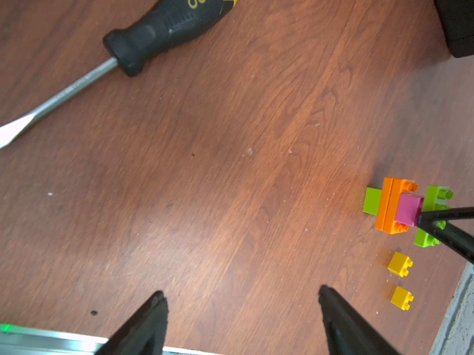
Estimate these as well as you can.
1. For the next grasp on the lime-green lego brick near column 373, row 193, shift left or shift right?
right
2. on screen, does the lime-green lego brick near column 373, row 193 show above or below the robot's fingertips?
above
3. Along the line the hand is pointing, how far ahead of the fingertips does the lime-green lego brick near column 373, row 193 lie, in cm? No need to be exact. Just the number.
17
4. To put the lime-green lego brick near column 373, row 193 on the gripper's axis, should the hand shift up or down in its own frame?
down
